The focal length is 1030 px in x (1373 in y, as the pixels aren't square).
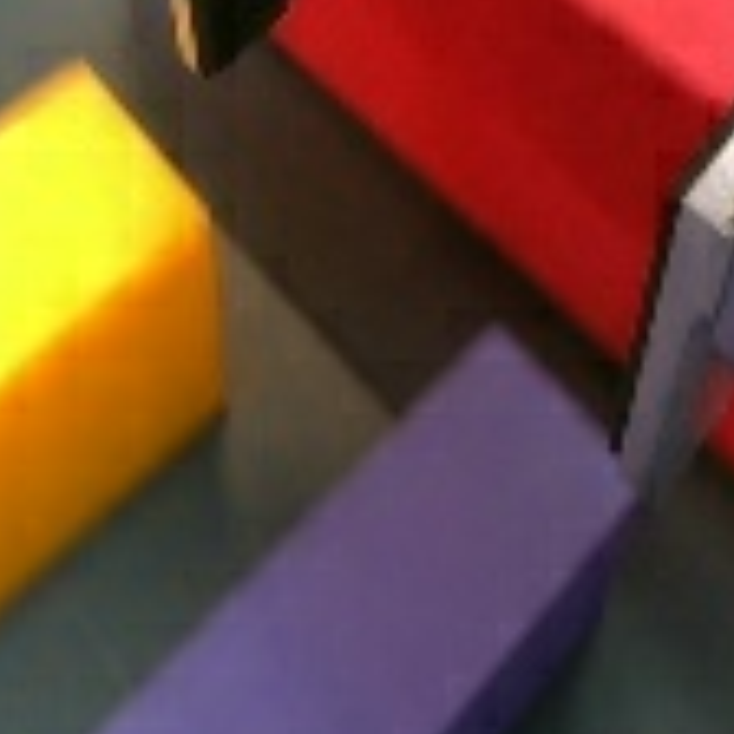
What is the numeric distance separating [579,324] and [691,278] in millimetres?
89

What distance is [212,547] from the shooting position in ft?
0.58

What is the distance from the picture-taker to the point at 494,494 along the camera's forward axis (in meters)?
0.15

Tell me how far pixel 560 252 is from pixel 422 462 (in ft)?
0.19

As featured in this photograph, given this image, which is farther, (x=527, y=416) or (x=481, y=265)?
(x=481, y=265)

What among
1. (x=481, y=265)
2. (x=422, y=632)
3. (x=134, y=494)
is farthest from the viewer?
(x=481, y=265)

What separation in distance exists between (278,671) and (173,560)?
4.7 cm

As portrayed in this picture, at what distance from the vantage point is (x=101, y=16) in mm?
243

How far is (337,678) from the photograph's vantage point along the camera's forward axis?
13.5 cm

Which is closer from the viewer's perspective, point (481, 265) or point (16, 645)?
point (16, 645)

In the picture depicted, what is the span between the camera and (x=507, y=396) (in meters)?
0.16

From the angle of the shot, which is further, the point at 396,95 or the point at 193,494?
the point at 396,95

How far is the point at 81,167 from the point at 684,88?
0.10 metres

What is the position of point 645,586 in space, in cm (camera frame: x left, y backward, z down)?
(-4.8, -17.5, 2.8)

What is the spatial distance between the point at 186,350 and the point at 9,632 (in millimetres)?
46

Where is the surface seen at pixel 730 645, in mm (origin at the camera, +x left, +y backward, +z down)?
(-61, -170, 35)

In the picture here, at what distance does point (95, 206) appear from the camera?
164mm

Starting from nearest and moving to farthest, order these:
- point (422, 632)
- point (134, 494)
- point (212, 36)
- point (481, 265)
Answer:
point (422, 632), point (212, 36), point (134, 494), point (481, 265)

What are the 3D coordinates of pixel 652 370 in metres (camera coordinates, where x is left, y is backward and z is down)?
(-0.034, -0.123, 0.000)

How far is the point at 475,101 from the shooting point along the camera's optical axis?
0.19 metres

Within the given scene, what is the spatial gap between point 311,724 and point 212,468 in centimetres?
6.1

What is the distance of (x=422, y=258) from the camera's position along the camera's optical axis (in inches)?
8.23

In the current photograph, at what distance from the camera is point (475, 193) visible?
0.20 meters
